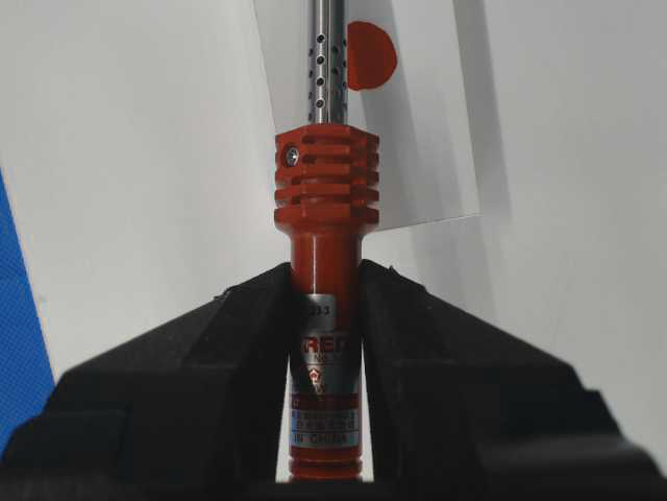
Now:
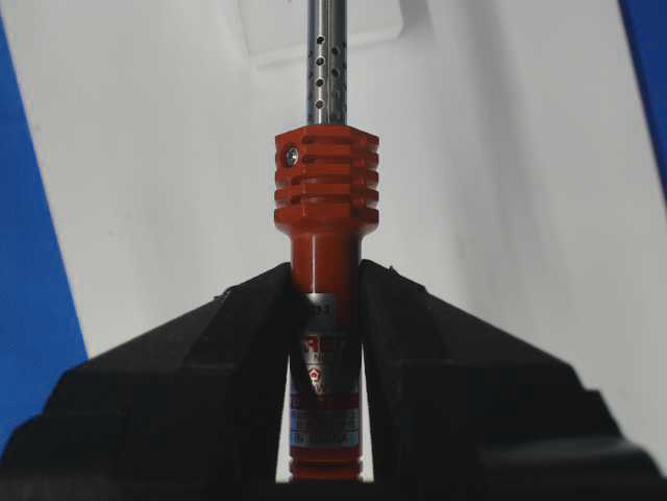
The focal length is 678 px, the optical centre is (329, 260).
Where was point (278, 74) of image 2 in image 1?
hidden
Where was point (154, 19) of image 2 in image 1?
[182, 174]
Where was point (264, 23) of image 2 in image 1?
hidden
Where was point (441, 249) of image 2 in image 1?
hidden
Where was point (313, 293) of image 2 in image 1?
moved
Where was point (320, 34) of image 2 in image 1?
moved
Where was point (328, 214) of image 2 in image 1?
moved
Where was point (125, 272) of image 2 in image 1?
hidden
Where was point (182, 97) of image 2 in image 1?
[212, 268]
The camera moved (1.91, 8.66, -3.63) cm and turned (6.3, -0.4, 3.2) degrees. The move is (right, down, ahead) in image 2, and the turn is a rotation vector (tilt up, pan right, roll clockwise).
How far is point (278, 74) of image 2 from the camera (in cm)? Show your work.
Match in image 1: hidden, so can't triangulate
Estimated depth ≈ 24.7 cm
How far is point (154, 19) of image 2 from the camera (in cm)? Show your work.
Match in image 1: (182, 174)
Lens distortion: small
With the camera's turn undone = (182, 174) rotated by (-6.3, 0.4, -3.2) degrees = (186, 257)
Shift in y = 257 - 19 = 238 px
Pixels from centre = 257 - 260 = -3 px
Depth = (focal length × move down - pixels from centre × move ahead) / shift = (678 × 8.66 - (-3) × (-3.63)) / 238 = (5871.48 - 10.89) / 238 = 5860.59 / 238 = 24.6 cm
